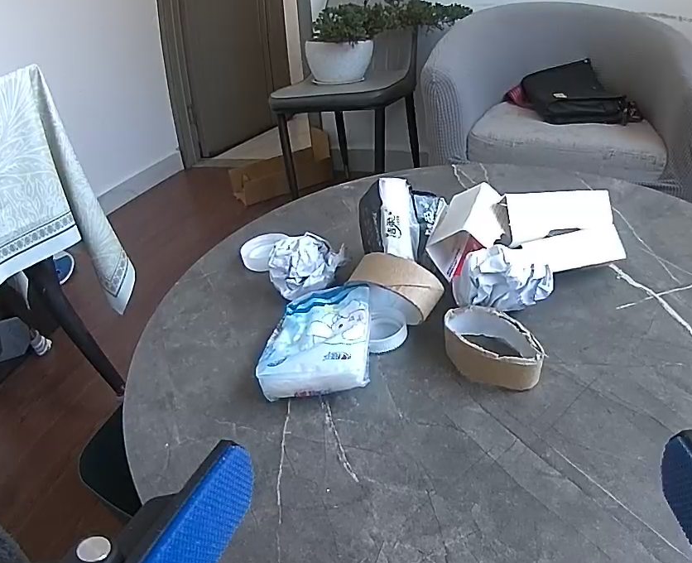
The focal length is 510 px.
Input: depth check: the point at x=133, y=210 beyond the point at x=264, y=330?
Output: Yes
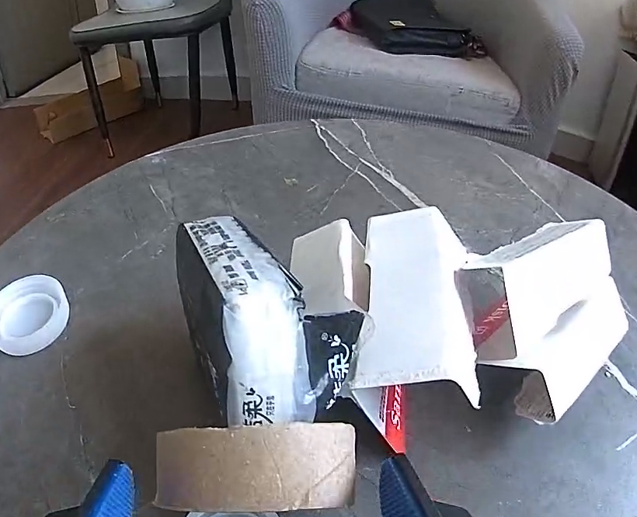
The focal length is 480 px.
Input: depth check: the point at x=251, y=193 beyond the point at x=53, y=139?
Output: No
